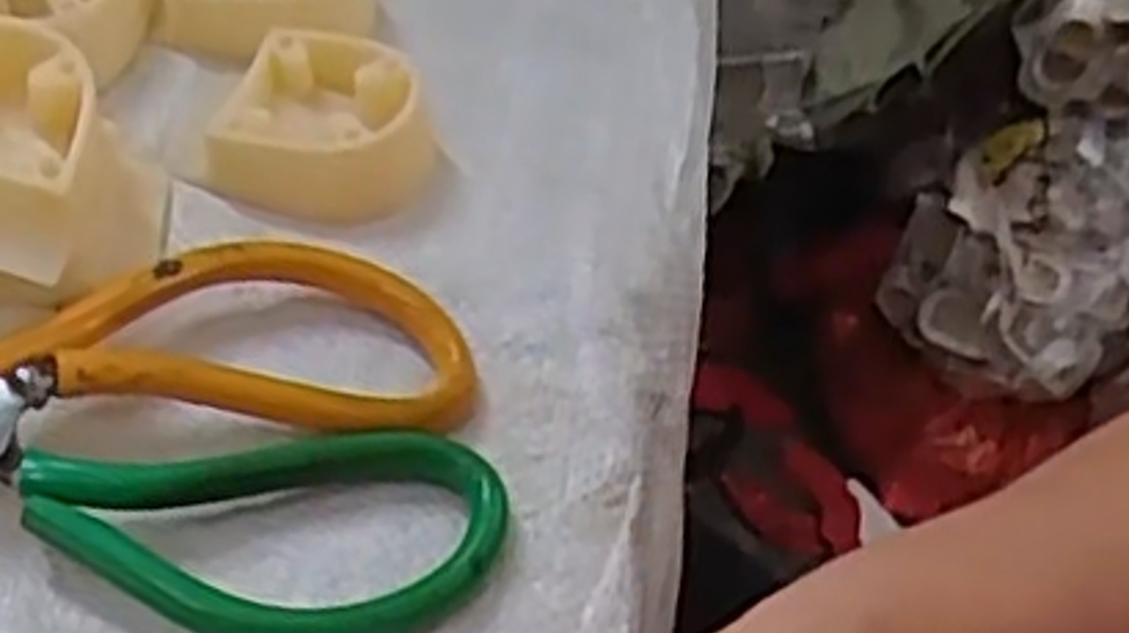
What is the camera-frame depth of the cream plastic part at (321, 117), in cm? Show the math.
Edges: (203, 139), (440, 141)
Actual span across the view ≈ 5.9 cm
Span in pixels = √((440 − 203)² + (141 − 139)²) = 237 px
Focal length ≈ 1590 px
Distance = focal length × actual span / span in pixels = 1590 × 5.9 / 237 = 39.6 cm
